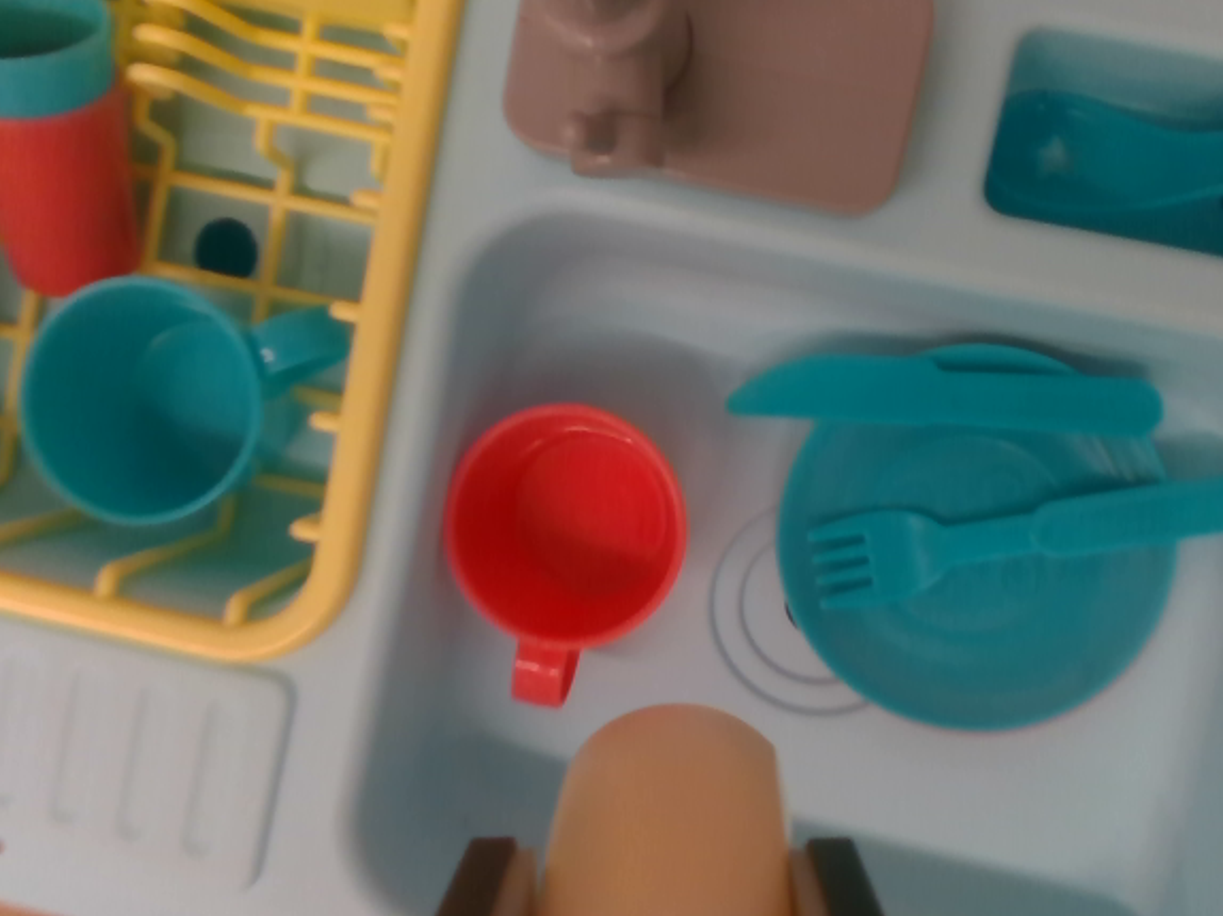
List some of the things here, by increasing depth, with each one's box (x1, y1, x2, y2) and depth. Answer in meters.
teal knife: [727, 356, 1163, 437]; 0.330 m
teal plate: [778, 345, 1176, 731]; 0.333 m
teal mug: [19, 277, 349, 526]; 0.348 m
red cup: [445, 405, 688, 707]; 0.349 m

